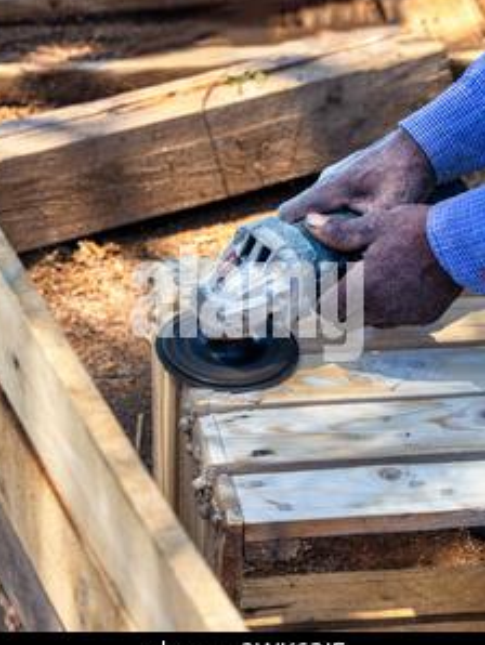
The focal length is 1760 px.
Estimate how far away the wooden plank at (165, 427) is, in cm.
323.6
